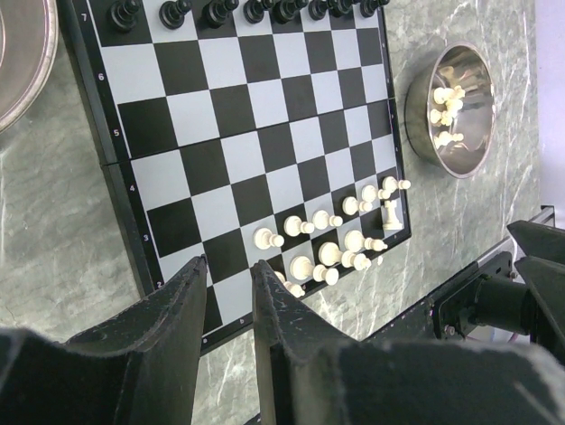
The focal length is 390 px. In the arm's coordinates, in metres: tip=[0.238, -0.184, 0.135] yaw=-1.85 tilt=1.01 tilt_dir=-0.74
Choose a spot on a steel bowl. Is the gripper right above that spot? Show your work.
Steel bowl: pixel (459, 68)
Spot straight below the gripper: (131, 243)
Gap right in the picture ≈ 0.358 m
Gap up in the picture ≈ 0.180 m
Picture right, in the arm's axes = (cos(yaw), sin(yaw)) = (cos(-1.85), sin(-1.85)) = (-0.276, -0.961)
Picture up, in the arm's axes = (-sin(yaw), cos(yaw)) = (0.961, -0.276)
Move = gap right · picture right + gap up · picture up = 0.358 · (-0.276, -0.961) + 0.180 · (0.961, -0.276) = (0.074, -0.394) m
Goal = tip + move = (0.238, -0.184) + (0.074, -0.394) = (0.312, -0.578) m
Distance to move = √(0.074² + (-0.394)²) = 0.401 m
Lined up (within 0.02 m)? 0.401 ≥ 0.02, so no
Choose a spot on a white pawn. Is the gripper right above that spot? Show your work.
White pawn: pixel (268, 240)
Spot straight below the gripper: (131, 243)
Gap right in the picture ≈ 0.096 m
Gap up in the picture ≈ -0.001 m
Picture right, in the arm's axes = (cos(yaw), sin(yaw)) = (cos(-1.85), sin(-1.85)) = (-0.276, -0.961)
Picture up, in the arm's axes = (-sin(yaw), cos(yaw)) = (0.961, -0.276)
Move = gap right · picture right + gap up · picture up = 0.096 · (-0.276, -0.961) + (-0.001) · (0.961, -0.276) = (-0.027, -0.092) m
Goal = tip + move = (0.238, -0.184) + (-0.027, -0.092) = (0.211, -0.276) m
Distance to move = √((-0.027)² + (-0.092)²) = 0.096 m
Lined up (within 0.02 m)? 0.096 ≥ 0.02, so no
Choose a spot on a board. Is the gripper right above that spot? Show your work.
Board: pixel (244, 117)
Spot straight below the gripper: (131, 243)
Gap right in the picture ≈ 0.078 m
Gap up in the picture ≈ 0.087 m
Picture right, in the arm's axes = (cos(yaw), sin(yaw)) = (cos(-1.85), sin(-1.85)) = (-0.276, -0.961)
Picture up, in the arm's axes = (-sin(yaw), cos(yaw)) = (0.961, -0.276)
Move = gap right · picture right + gap up · picture up = 0.078 · (-0.276, -0.961) + 0.087 · (0.961, -0.276) = (0.062, -0.099) m
Goal = tip + move = (0.238, -0.184) + (0.062, -0.099) = (0.300, -0.283) m
Distance to move = √(0.062² + (-0.099)²) = 0.117 m
Lined up (within 0.02 m)? 0.117 ≥ 0.02, so no
